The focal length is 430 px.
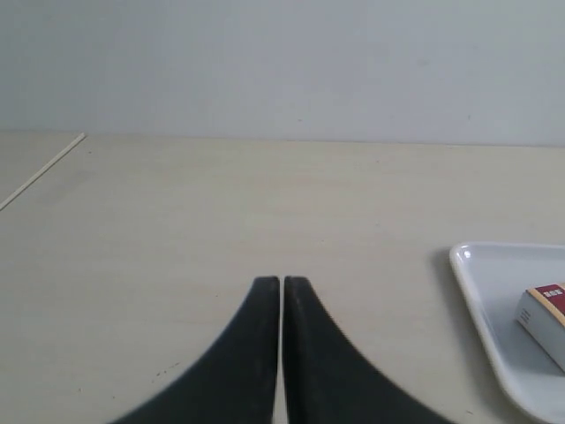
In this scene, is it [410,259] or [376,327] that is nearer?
[376,327]

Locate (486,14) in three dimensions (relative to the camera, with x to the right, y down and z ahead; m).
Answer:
(0.262, -0.226, 0.559)

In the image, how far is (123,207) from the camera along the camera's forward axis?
51.0 centimetres

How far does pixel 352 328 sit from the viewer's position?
0.349 metres

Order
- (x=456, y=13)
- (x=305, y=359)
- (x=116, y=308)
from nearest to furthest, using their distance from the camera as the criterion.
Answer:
(x=305, y=359) → (x=116, y=308) → (x=456, y=13)

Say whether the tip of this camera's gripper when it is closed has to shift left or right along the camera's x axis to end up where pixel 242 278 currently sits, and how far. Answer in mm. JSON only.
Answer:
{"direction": "left", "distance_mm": 37}

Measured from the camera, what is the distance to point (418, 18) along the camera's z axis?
0.564 m

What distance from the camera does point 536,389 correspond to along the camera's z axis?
29.7 centimetres

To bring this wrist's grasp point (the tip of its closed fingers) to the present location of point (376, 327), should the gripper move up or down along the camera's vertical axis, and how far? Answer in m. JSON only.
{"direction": "down", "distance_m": 0.076}

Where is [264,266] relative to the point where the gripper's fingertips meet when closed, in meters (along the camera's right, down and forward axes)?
(-0.017, 0.039, 0.295)

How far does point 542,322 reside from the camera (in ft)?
1.007

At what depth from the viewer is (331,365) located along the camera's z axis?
2.94 inches

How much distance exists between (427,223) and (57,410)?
37.6 centimetres

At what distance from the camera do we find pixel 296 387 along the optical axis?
0.248ft

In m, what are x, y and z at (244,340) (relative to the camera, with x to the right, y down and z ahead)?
(-0.007, 0.028, 0.082)

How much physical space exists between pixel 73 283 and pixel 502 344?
36.3 centimetres

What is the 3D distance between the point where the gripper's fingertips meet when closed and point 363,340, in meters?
0.242

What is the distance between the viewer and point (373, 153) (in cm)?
63.1

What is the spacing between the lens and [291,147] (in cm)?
65.0

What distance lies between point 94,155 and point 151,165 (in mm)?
96

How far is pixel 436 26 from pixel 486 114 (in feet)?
0.510

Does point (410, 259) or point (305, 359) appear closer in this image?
point (305, 359)

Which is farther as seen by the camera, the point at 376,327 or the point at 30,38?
the point at 30,38

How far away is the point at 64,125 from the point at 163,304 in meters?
0.446

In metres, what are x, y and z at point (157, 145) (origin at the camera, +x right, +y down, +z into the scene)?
(-0.186, -0.071, 0.658)

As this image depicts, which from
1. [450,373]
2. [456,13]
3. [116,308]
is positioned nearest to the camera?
[450,373]

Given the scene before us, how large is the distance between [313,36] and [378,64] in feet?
0.319
